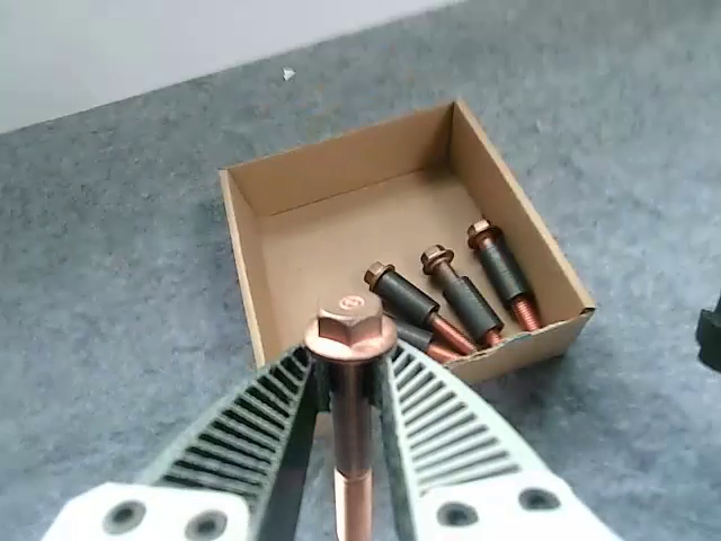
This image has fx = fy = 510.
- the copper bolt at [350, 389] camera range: 11.5 centimeters
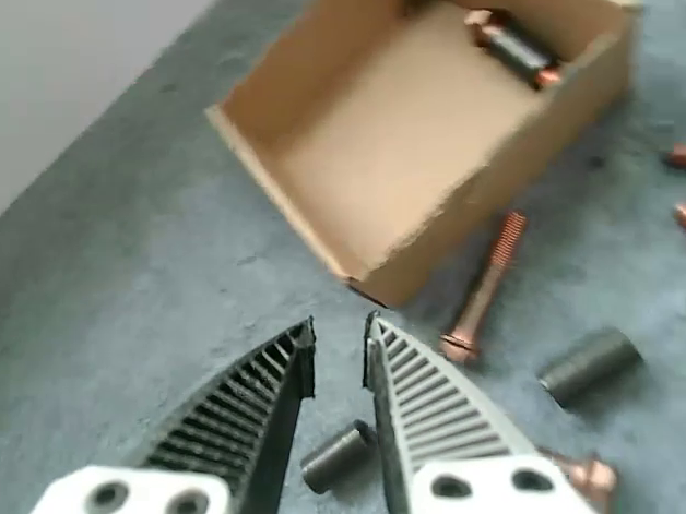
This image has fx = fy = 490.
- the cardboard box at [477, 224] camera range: 23.2 centimeters
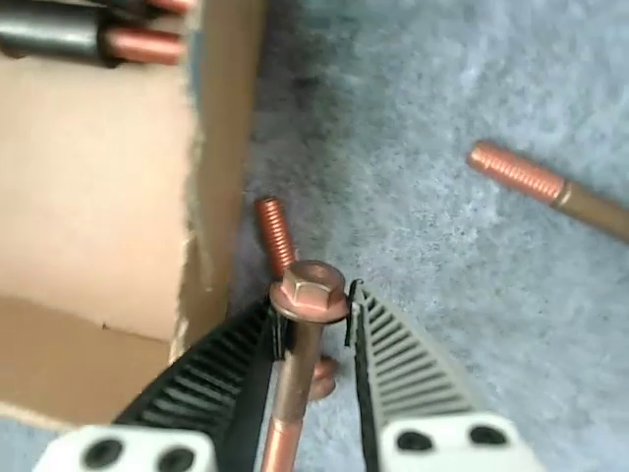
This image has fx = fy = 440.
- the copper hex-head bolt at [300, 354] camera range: 12.2 centimeters
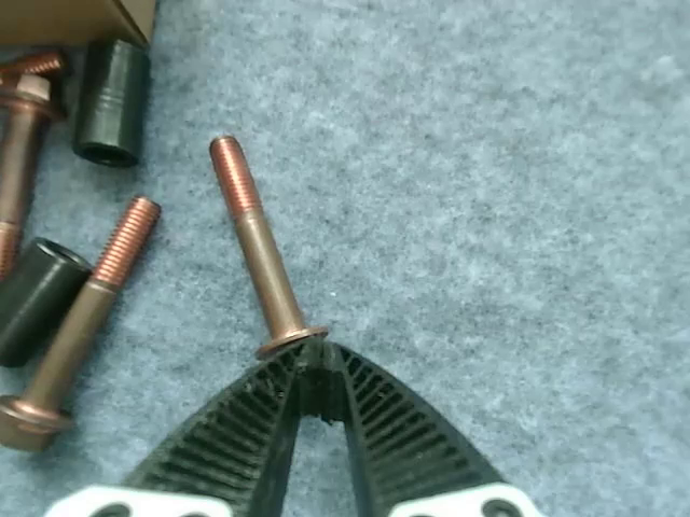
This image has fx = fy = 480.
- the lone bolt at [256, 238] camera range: 14.0 centimeters
